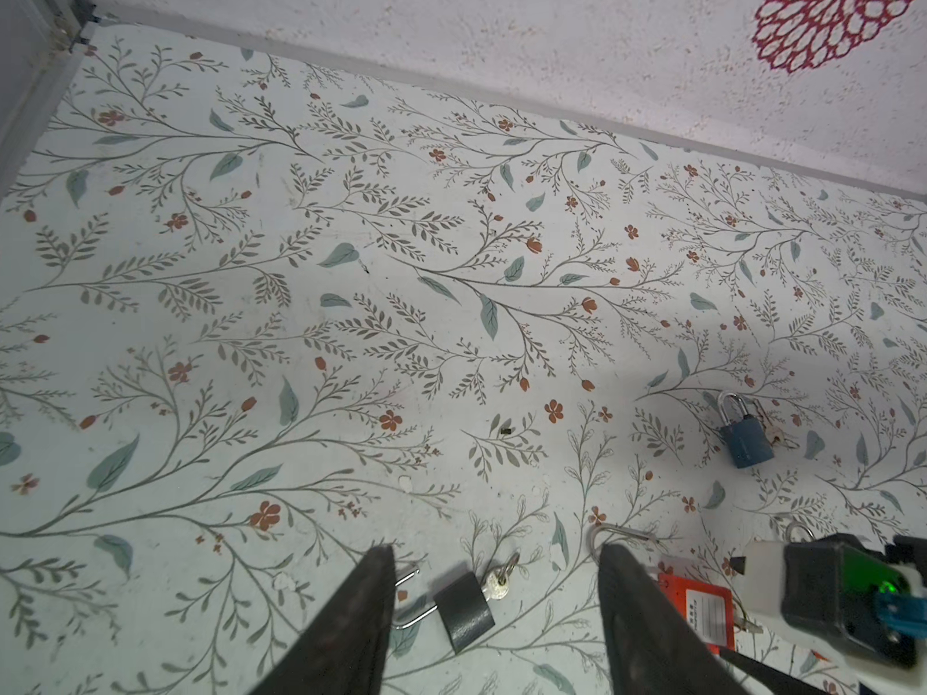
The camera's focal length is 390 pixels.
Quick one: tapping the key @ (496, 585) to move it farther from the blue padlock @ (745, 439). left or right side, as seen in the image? right
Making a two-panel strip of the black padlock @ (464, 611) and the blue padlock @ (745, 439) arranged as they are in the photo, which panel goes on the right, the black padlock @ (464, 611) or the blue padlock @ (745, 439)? the blue padlock
